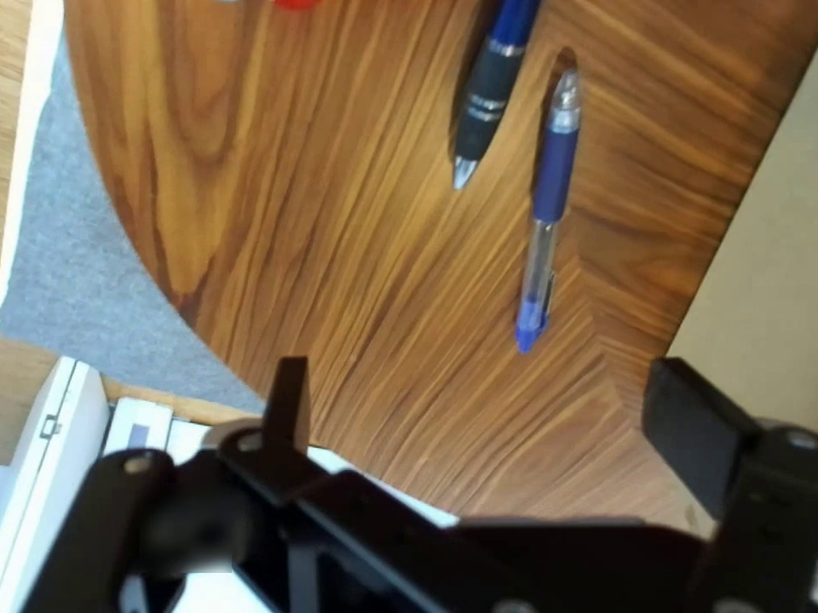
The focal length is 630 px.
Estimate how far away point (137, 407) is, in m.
2.054
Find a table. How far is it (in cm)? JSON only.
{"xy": [339, 281], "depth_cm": 26.4}
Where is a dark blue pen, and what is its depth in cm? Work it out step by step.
Pixel: (489, 94)
Opposite edges: (465, 82), (509, 99)
Apparent size = √((509 − 465)² + (99 − 82)²) = 47 px
Real size ≈ 1.4 cm
Depth = focal length × real size / apparent size = 630 × 1.4 / 47 = 18.8 cm
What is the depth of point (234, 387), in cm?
112.5
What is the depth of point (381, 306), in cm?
27.7
